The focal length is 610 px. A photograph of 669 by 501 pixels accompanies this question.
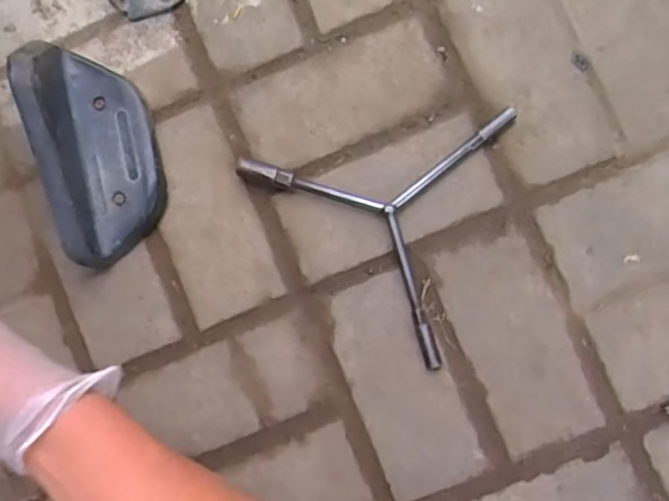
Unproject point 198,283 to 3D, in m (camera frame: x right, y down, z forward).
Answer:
(-0.118, 0.029, 0.532)

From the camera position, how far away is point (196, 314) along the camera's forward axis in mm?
529

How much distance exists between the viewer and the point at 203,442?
518mm

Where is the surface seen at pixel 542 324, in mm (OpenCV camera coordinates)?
(171, 61, 503)

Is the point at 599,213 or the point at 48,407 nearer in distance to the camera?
the point at 48,407

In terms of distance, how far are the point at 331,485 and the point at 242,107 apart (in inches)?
13.08

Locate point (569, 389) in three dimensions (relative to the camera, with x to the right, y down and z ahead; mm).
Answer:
(191, 113, 498)

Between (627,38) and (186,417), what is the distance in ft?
1.60

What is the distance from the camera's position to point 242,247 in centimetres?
53.0

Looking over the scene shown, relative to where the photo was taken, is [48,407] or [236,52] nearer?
[48,407]

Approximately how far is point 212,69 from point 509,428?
39.7 cm

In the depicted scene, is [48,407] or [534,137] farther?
[534,137]

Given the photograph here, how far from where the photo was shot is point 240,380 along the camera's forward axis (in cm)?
52.2

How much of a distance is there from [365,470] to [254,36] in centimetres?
38.6

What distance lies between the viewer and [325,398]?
0.52 meters

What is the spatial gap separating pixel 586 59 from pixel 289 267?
304mm

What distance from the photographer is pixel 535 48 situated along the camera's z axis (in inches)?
20.39

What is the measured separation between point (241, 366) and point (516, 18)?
1.240ft

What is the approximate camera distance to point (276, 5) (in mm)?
539

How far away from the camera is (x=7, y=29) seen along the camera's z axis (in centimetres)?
56.0

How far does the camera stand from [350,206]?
1.705 ft
